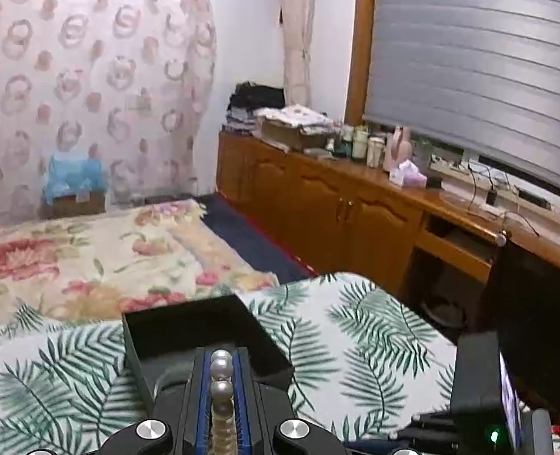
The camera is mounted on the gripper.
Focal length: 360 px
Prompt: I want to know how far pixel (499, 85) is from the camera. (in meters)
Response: ~1.407 m

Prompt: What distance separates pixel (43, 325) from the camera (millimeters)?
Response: ~676 mm

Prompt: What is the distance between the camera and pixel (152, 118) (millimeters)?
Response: ~2045 mm

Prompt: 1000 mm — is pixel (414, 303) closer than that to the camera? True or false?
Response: false

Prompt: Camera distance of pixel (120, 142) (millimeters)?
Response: ~1985 mm

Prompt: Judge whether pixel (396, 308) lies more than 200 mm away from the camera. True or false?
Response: true

